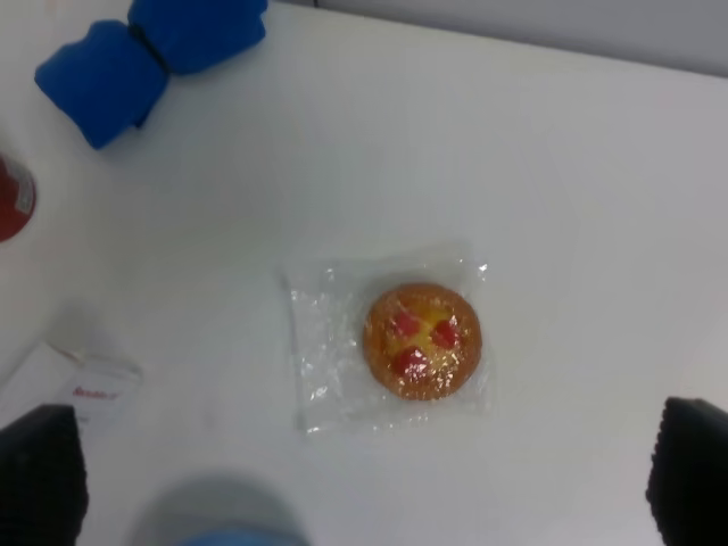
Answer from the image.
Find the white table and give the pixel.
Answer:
(569, 171)
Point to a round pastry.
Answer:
(421, 342)
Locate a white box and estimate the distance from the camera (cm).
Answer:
(74, 382), 38.2 cm
